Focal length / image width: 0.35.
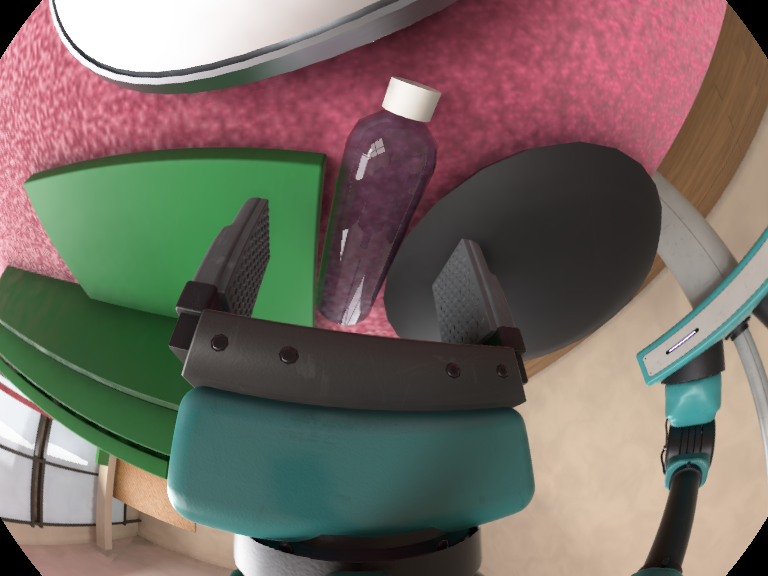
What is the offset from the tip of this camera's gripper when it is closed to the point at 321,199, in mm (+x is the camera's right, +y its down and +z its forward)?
(-26, -32, 22)

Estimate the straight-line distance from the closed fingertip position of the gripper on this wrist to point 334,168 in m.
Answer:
0.053

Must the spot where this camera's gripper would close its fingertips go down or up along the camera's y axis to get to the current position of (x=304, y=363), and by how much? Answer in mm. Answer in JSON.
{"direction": "down", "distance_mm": 38}

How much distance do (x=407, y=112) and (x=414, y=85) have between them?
0.46 inches

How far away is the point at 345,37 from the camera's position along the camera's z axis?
6.4cm

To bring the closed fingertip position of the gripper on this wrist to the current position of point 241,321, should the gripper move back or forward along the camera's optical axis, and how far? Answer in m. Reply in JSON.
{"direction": "back", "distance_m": 0.068}

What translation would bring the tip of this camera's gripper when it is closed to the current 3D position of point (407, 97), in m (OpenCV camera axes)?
(0.020, -0.054, -0.043)

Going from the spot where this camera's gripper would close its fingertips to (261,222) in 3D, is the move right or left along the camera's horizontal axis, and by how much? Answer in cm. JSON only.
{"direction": "left", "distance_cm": 3.9}

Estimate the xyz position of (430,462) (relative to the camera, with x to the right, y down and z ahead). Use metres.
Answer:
(0.011, 0.040, 0.052)

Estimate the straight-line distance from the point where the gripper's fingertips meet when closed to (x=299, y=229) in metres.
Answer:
0.049

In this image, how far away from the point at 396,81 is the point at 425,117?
19mm

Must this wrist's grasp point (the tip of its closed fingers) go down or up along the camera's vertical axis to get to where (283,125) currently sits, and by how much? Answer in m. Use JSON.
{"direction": "up", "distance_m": 0.067}

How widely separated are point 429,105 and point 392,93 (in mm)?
16

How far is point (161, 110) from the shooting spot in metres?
0.094

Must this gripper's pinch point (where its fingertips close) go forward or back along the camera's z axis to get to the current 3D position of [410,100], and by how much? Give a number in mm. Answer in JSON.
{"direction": "back", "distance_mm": 43}

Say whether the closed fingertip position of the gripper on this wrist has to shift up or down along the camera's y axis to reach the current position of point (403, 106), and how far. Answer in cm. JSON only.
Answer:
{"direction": "up", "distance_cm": 5.1}

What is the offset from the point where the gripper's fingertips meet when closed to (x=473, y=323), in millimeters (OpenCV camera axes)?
(48, 35, -24)

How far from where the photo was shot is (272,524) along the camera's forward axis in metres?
0.035

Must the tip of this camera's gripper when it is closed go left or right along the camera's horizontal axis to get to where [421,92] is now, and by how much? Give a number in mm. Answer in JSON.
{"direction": "right", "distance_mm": 25}

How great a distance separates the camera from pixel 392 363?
6.6 cm
